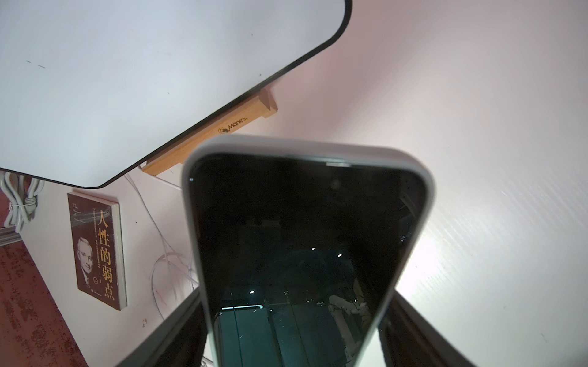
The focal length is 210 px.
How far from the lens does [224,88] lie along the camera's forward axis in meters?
0.198

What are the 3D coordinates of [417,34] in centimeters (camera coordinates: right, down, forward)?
(12.1, -13.0, 19.5)

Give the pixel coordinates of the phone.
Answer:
(301, 241)

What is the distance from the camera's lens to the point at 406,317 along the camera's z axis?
70mm

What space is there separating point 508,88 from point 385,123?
0.099 metres

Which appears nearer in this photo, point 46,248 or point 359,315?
point 359,315

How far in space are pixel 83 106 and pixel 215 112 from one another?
11.7cm

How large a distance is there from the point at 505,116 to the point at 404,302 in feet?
0.673

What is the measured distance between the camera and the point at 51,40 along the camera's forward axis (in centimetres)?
14.5

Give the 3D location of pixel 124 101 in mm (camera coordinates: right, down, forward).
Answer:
(-157, -71, 194)

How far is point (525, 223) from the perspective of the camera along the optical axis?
0.186 metres

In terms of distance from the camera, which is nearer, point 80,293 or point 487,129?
point 487,129

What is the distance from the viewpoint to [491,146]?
188mm

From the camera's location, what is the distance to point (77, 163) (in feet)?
0.859

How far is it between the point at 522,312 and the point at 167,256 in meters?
0.468

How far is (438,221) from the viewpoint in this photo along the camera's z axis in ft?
0.689

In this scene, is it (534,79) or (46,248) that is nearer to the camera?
(534,79)

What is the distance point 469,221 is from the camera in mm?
201
